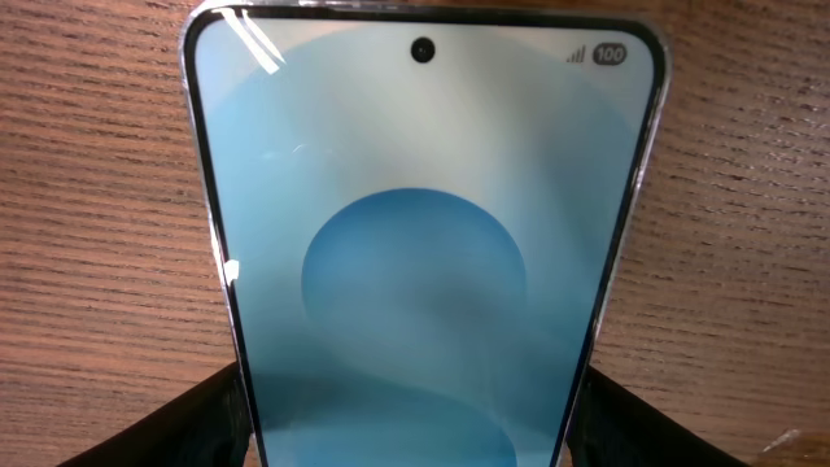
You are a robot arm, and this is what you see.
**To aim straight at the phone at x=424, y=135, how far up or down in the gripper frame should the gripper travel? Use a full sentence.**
The gripper's vertical error to the phone at x=424, y=135, expressed in its own frame, is 2.3 inches up.

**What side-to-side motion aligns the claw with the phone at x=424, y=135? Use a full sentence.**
The left/right displacement of the phone at x=424, y=135 relative to the tool tip is 0.1 inches to the right.

